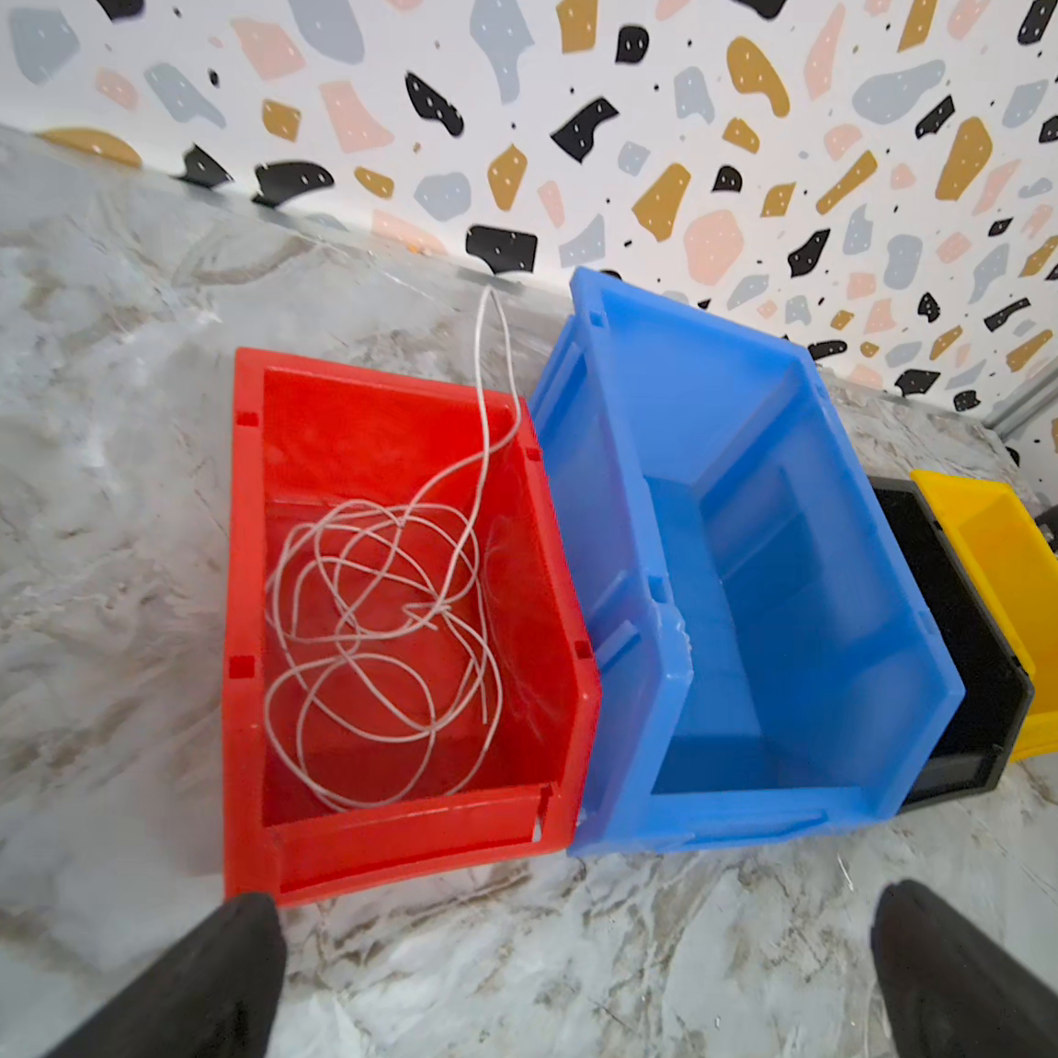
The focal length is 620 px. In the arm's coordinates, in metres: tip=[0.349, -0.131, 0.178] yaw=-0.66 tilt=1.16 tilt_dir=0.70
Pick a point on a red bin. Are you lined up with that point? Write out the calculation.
Red bin: pixel (241, 566)
Going straight down, the gripper lands at: (374, 1000)
Offset right in the image: about -0.074 m
Offset up in the image: about 0.099 m
Image right, in the arm's axes = (cos(yaw), sin(yaw)) = (cos(-0.66), sin(-0.66)) = (0.790, -0.613)
Image up, in the arm's axes = (-sin(yaw), cos(yaw)) = (0.613, 0.790)
Move = offset right * image right + offset up * image up = -0.074 * (0.790, -0.613) + 0.099 * (0.613, 0.790) = (0.002, 0.124) m
Target = tip + move = (0.349, -0.131) + (0.002, 0.124) = (0.351, -0.007) m
Distance to move = sqrt(0.002^2 + 0.124^2) = 0.124 m
Lined up (within 0.02 m)? 0.124 >= 0.02, so no
